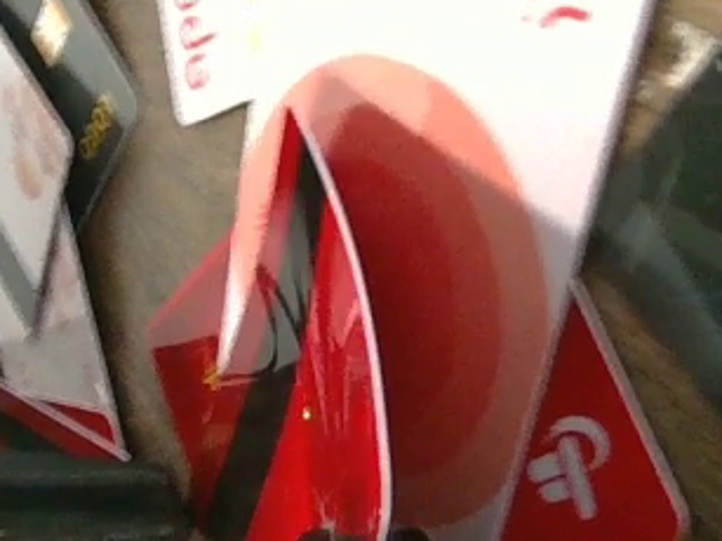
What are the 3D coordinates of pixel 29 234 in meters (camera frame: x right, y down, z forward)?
(-0.064, -0.007, 0.175)

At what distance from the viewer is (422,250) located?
97 mm

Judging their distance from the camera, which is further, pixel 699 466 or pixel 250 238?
pixel 250 238

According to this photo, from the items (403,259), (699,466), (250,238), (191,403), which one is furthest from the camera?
(191,403)

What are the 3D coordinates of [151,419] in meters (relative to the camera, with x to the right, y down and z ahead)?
(-0.037, 0.026, 0.160)

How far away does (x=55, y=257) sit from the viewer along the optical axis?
17.3 centimetres

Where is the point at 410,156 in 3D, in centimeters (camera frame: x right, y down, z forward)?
(0.5, -1.2, 9.8)

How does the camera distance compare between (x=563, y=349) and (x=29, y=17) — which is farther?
(x=29, y=17)

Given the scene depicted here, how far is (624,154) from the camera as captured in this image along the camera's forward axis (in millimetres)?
79

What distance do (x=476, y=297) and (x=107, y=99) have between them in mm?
89

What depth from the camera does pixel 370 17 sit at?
0.329 feet

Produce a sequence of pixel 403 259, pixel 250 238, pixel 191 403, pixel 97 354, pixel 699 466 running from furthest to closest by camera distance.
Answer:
pixel 97 354, pixel 191 403, pixel 250 238, pixel 403 259, pixel 699 466

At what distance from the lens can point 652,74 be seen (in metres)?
0.076

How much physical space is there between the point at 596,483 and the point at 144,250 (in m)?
0.094

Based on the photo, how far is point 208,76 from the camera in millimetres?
129

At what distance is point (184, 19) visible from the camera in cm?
13.1

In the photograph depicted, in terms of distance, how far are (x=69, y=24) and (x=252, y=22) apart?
0.056 metres

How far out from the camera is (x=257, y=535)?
133mm

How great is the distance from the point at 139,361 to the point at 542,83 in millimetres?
102

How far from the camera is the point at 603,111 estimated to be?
0.258 ft

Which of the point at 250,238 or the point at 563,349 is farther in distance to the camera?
the point at 250,238

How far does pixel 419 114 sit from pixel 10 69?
0.342ft
